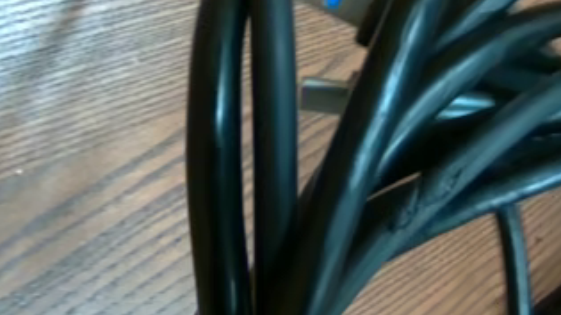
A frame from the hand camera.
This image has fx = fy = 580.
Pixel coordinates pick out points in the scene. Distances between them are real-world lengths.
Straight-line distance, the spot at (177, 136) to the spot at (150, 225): 4.3 cm.
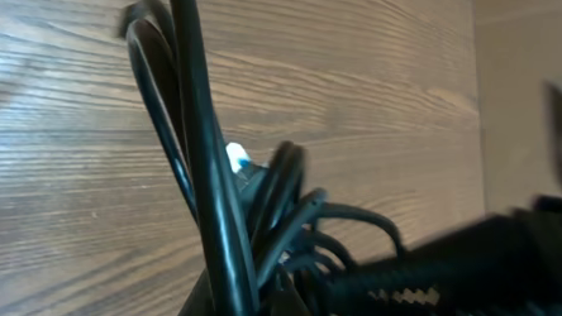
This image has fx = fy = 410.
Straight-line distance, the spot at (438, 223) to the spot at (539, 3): 47.1 cm.
